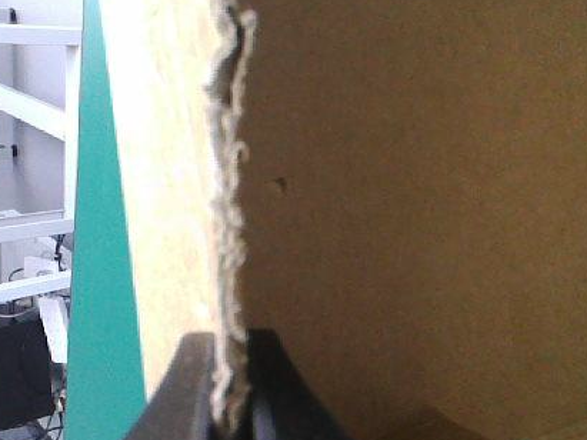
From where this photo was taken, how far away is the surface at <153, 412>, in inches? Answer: 3.5
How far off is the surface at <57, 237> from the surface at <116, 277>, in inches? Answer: 93.3
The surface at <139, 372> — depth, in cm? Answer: 56.2
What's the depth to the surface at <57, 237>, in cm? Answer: 280.1
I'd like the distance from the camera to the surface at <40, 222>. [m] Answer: 2.608
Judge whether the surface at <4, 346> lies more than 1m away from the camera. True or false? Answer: True
